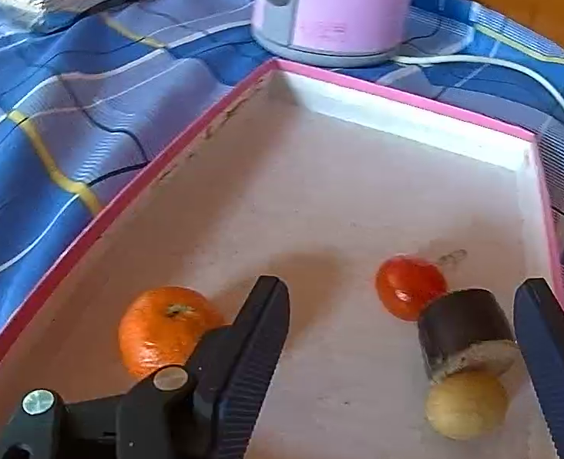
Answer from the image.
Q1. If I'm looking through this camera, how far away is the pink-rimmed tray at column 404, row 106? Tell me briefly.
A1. It's roughly 29.5 centimeters from the lens.

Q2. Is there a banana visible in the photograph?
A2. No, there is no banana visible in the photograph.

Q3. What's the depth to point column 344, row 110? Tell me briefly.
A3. 31.2 centimeters or so.

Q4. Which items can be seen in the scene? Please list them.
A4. An orange citrus fruit, a small red tomato-like item, a dark brown cylindrical item, a tan rounded item, a pink-rimmed tray, a pink and grey object, a white cable, blue checked fabric and black gripper jaws.

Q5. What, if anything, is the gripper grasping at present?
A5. The gripper does not appear to be grasping anything, as its jaws are open.

